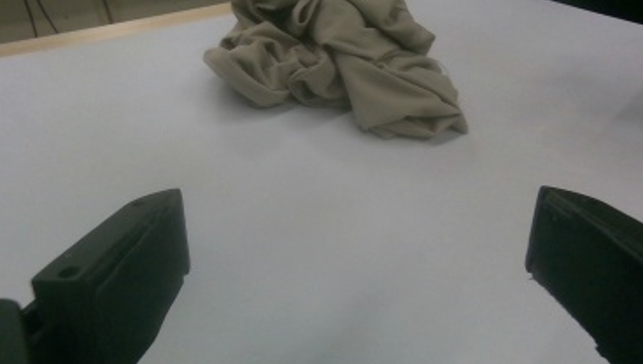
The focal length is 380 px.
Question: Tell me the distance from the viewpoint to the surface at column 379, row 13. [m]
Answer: 0.268 m

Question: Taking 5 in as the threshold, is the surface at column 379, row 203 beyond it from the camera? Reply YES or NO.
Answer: YES

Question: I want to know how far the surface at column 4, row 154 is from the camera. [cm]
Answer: 24.3 cm

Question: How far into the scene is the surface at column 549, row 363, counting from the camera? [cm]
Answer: 15.9 cm

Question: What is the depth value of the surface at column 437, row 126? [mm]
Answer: 269 mm

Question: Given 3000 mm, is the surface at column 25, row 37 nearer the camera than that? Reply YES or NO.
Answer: YES

